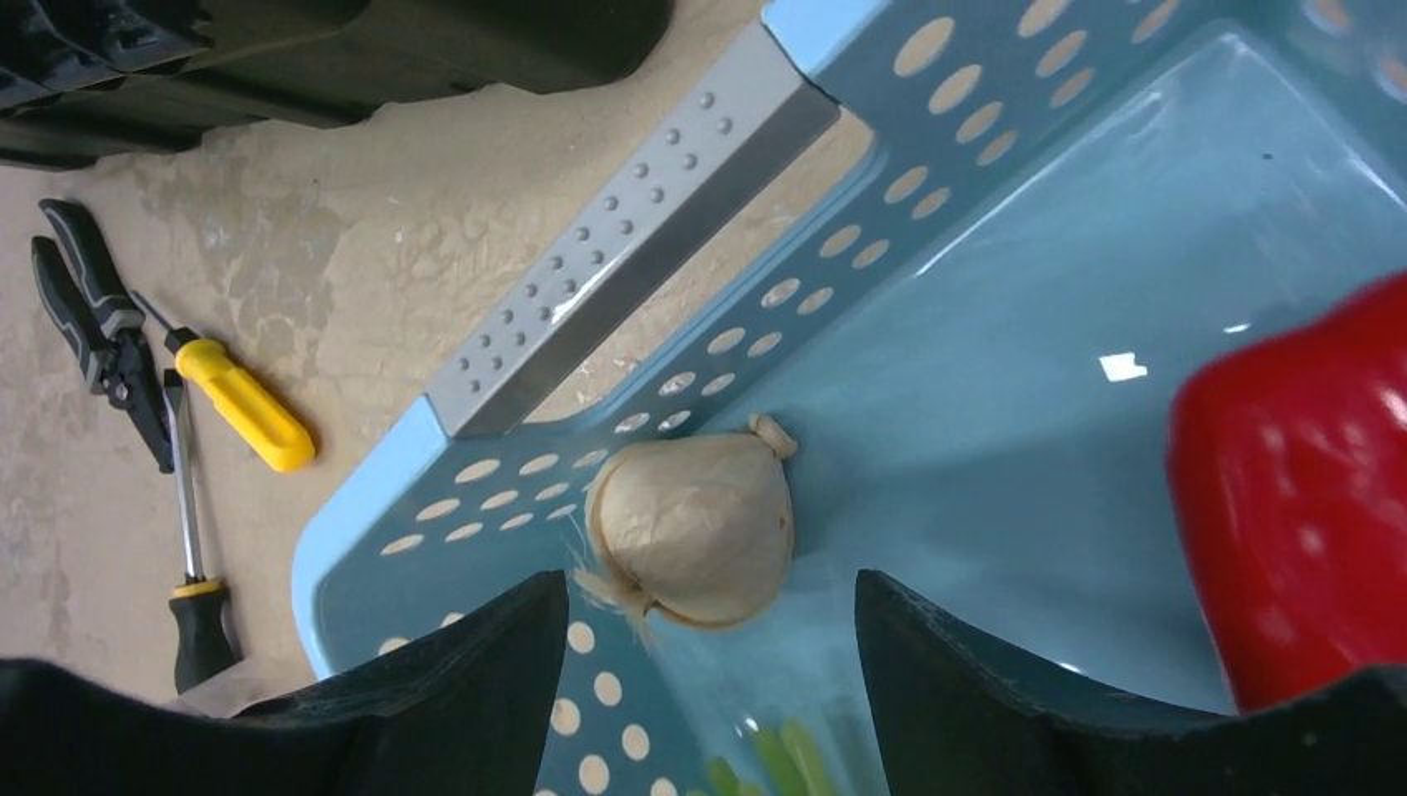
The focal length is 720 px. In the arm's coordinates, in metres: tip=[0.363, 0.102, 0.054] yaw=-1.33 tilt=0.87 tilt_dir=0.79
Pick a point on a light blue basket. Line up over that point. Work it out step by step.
Light blue basket: at (1115, 203)
Where the gripper would land: (722, 576)
Gap right in the image ≈ 0.071 m
Gap up in the image ≈ 0.075 m
Image right, in the arm's axes = (cos(yaw), sin(yaw)) = (cos(-1.33), sin(-1.33)) = (0.238, -0.971)
Image up, in the arm's axes = (-sin(yaw), cos(yaw)) = (0.971, 0.238)
Move = gap right · image right + gap up · image up = 0.071 · (0.238, -0.971) + 0.075 · (0.971, 0.238) = (0.090, -0.051) m
New position = tip + move = (0.363, 0.102) + (0.090, -0.051) = (0.453, 0.051) m
Length of the move = √(0.090² + (-0.051)²) = 0.103 m
Lined up before the move (within 0.02 m)? 0.103 ≥ 0.02, so no
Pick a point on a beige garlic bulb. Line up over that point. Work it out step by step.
Beige garlic bulb: at (691, 534)
Where the gripper would land: (722, 576)
Gap right in the image ≈ -0.004 m
Gap up in the image ≈ 0.009 m
Image right, in the arm's axes = (cos(yaw), sin(yaw)) = (cos(-1.33), sin(-1.33)) = (0.238, -0.971)
Image up, in the arm's axes = (-sin(yaw), cos(yaw)) = (0.971, 0.238)
Move = gap right · image right + gap up · image up = -0.004 · (0.238, -0.971) + 0.009 · (0.971, 0.238) = (0.008, 0.006) m
New position = tip + move = (0.363, 0.102) + (0.008, 0.006) = (0.371, 0.108) m
Length of the move = √(0.008² + 0.006²) = 0.010 m
Lined up before the move (within 0.02 m)? 0.010 < 0.02, so yes
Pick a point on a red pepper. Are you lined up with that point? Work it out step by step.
Red pepper: at (1286, 446)
Where the gripper would land: (722, 576)
Gap right in the image ≈ 0.092 m
Gap up in the image ≈ 0.032 m
Image right, in the arm's axes = (cos(yaw), sin(yaw)) = (cos(-1.33), sin(-1.33)) = (0.238, -0.971)
Image up, in the arm's axes = (-sin(yaw), cos(yaw)) = (0.971, 0.238)
Move = gap right · image right + gap up · image up = 0.092 · (0.238, -0.971) + 0.032 · (0.971, 0.238) = (0.053, -0.082) m
New position = tip + move = (0.363, 0.102) + (0.053, -0.082) = (0.416, 0.020) m
Length of the move = √(0.053² + (-0.082)²) = 0.098 m
Lined up (within 0.02 m)? 0.098 ≥ 0.02, so no
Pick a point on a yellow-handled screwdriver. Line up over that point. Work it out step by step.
Yellow-handled screwdriver: at (266, 423)
Where the gripper would land: (722, 576)
Gap right in the image ≈ -0.214 m
Gap up in the image ≈ 0.028 m
Image right, in the arm's axes = (cos(yaw), sin(yaw)) = (cos(-1.33), sin(-1.33)) = (0.238, -0.971)
Image up, in the arm's axes = (-sin(yaw), cos(yaw)) = (0.971, 0.238)
Move = gap right · image right + gap up · image up = -0.214 · (0.238, -0.971) + 0.028 · (0.971, 0.238) = (-0.024, 0.214) m
New position = tip + move = (0.363, 0.102) + (-0.024, 0.214) = (0.339, 0.316) m
Length of the move = √((-0.024)² + 0.214²) = 0.215 m
Lined up before the move (within 0.02 m)? 0.215 ≥ 0.02, so no
